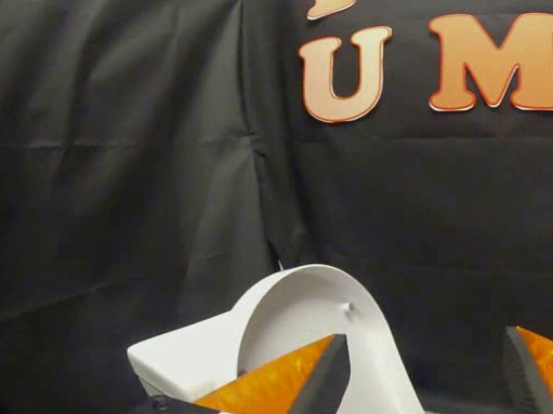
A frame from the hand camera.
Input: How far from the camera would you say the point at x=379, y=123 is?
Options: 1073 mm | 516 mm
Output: 1073 mm
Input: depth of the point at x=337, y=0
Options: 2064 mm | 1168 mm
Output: 1168 mm
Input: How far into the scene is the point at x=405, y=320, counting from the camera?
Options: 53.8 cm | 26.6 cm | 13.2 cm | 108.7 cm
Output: 108.7 cm
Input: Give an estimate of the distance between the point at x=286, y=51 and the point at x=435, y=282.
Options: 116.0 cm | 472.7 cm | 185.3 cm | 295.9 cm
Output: 116.0 cm
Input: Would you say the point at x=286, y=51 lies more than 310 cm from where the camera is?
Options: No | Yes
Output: No
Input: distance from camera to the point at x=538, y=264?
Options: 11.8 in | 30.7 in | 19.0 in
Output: 30.7 in
